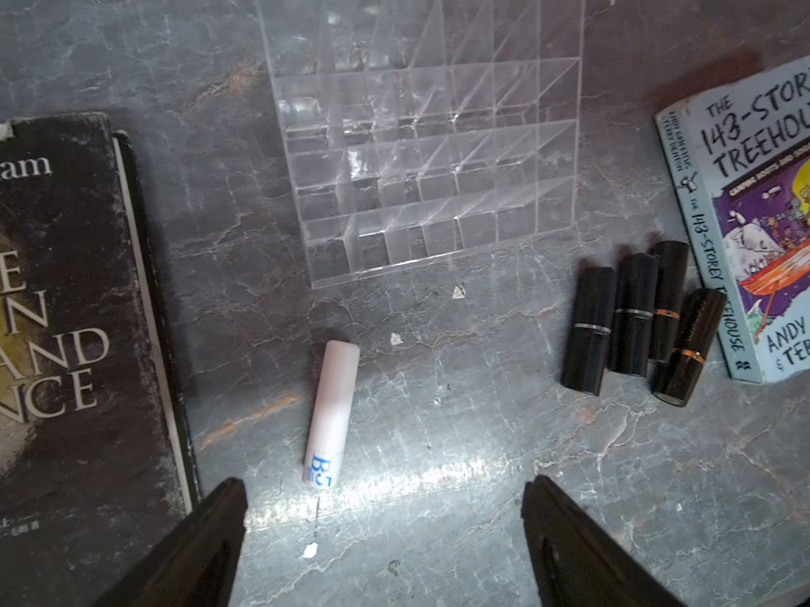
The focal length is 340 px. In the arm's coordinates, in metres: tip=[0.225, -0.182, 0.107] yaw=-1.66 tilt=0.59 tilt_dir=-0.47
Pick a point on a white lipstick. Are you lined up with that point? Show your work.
White lipstick: at (331, 416)
Where the gripper would land: (346, 419)
Error right in the image ≈ -0.008 m
Error up in the image ≈ 0.001 m
Image right, in the arm's axes = (cos(yaw), sin(yaw)) = (cos(-1.66), sin(-1.66)) = (-0.089, -0.996)
Image up, in the arm's axes = (-sin(yaw), cos(yaw)) = (0.996, -0.089)
Move = error right * image right + error up * image up = -0.008 * (-0.089, -0.996) + 0.001 * (0.996, -0.089) = (0.002, 0.008) m
New position = tip + move = (0.225, -0.182) + (0.002, 0.008) = (0.227, -0.174) m
Distance to move = sqrt(0.002^2 + 0.008^2) = 0.008 m
Lined up (within 0.02 m)? 0.008 < 0.02, so yes
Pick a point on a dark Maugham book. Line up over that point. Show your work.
Dark Maugham book: at (7, 314)
Where the gripper would land: (346, 419)
Error right in the image ≈ -0.143 m
Error up in the image ≈ 0.049 m
Image right, in the arm's axes = (cos(yaw), sin(yaw)) = (cos(-1.66), sin(-1.66)) = (-0.089, -0.996)
Image up, in the arm's axes = (-sin(yaw), cos(yaw)) = (0.996, -0.089)
Move = error right * image right + error up * image up = -0.143 * (-0.089, -0.996) + 0.049 * (0.996, -0.089) = (0.062, 0.138) m
New position = tip + move = (0.225, -0.182) + (0.062, 0.138) = (0.287, -0.044) m
Distance to move = sqrt(0.062^2 + 0.138^2) = 0.151 m
Lined up before the move (within 0.02 m)? 0.151 >= 0.02, so no
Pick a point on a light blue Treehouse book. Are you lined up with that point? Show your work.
Light blue Treehouse book: at (786, 211)
Where the gripper would land: (346, 419)
Error right in the image ≈ 0.312 m
Error up in the image ≈ 0.119 m
Image right, in the arm's axes = (cos(yaw), sin(yaw)) = (cos(-1.66), sin(-1.66)) = (-0.089, -0.996)
Image up, in the arm's axes = (-sin(yaw), cos(yaw)) = (0.996, -0.089)
Move = error right * image right + error up * image up = 0.312 * (-0.089, -0.996) + 0.119 * (0.996, -0.089) = (0.091, -0.321) m
New position = tip + move = (0.225, -0.182) + (0.091, -0.321) = (0.316, -0.503) m
Distance to move = sqrt(0.091^2 + (-0.321)^2) = 0.334 m
Lined up (within 0.02 m)? 0.334 >= 0.02, so no
